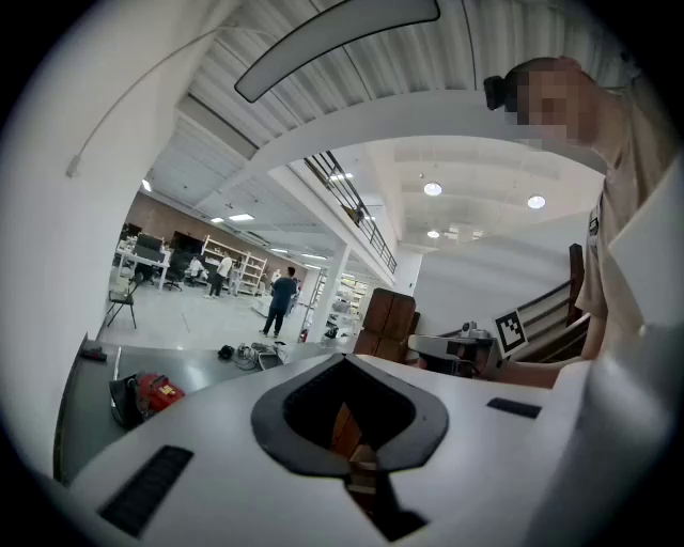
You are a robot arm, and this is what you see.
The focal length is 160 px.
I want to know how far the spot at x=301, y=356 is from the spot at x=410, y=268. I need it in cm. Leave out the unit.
694
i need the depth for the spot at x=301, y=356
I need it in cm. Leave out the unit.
260
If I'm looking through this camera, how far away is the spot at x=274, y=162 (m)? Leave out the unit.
1.55
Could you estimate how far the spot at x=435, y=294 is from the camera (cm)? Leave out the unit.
174
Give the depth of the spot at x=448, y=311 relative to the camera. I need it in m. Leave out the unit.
1.60
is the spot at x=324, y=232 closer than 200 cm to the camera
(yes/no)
no
